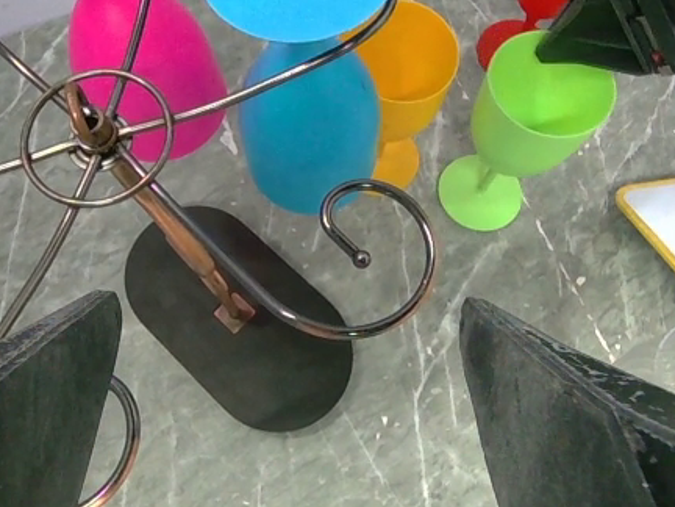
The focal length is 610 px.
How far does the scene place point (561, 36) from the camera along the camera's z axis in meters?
0.40

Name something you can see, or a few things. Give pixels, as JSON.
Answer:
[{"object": "blue wine glass", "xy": [303, 135]}, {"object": "pink wine glass", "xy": [174, 53]}, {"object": "dark wire wine glass rack", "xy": [92, 135]}]

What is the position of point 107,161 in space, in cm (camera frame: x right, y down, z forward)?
(-8.5, -3.4, 21.9)

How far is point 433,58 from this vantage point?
44.4cm

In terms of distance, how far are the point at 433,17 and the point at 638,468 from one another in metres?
0.40

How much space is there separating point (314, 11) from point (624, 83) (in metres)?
0.48

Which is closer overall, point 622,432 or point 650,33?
point 622,432

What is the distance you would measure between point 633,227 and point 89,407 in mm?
527

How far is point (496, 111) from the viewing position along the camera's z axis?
0.40m

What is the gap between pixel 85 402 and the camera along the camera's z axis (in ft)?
0.42

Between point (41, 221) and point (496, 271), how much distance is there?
0.41 meters

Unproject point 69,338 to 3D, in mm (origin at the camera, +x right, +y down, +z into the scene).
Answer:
(-53, 17, 118)

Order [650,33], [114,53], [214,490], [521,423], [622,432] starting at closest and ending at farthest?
[622,432], [521,423], [114,53], [650,33], [214,490]

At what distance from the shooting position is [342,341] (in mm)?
499

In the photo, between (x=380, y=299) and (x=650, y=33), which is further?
(x=380, y=299)

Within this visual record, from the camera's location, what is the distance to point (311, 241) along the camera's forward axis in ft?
1.78

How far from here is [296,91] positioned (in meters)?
0.28

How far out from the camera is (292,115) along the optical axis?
29.2 cm
